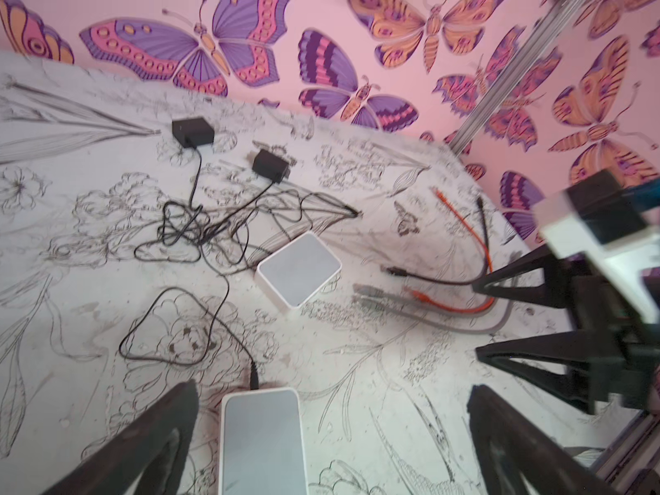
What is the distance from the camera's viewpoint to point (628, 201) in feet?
0.499

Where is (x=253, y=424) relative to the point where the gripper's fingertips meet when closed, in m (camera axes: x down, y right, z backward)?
(0.093, -0.065, -0.148)

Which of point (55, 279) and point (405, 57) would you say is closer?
point (55, 279)

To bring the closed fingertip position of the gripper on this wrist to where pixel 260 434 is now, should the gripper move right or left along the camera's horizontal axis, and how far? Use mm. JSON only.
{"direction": "left", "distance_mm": 59}

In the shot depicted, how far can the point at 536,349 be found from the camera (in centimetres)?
20.0

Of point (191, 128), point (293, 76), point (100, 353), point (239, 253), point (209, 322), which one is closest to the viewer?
point (100, 353)

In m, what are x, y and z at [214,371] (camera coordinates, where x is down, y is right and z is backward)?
(0.112, -0.111, -0.271)

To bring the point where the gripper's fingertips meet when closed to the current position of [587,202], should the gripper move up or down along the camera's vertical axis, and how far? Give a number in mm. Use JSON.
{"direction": "up", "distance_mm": 74}

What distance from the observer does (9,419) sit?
7.99 inches

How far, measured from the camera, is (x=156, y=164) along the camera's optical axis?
0.382m

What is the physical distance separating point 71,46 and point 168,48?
0.442ft

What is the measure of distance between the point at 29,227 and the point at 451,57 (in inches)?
31.83

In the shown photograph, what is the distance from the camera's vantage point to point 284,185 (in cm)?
46.0

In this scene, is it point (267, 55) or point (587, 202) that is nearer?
point (587, 202)

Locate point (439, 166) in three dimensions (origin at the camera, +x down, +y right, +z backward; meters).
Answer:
(-0.208, 0.297, -0.751)

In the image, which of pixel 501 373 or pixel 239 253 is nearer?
pixel 239 253

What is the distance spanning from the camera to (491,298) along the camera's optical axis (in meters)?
0.500

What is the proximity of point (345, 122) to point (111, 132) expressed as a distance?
1.535ft

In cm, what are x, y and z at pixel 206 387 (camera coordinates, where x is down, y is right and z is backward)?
(12.1, -11.5, -26.2)

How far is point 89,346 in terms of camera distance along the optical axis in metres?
0.244

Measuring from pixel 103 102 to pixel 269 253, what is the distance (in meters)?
0.327

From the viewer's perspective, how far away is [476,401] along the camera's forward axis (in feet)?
0.299

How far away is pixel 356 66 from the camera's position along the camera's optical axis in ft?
1.951

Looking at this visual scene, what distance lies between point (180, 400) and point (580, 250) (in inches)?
8.91

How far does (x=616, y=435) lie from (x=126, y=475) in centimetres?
65.0

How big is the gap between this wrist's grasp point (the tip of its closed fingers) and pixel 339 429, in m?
0.227

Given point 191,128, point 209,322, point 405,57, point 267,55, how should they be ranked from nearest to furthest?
point 209,322, point 191,128, point 267,55, point 405,57
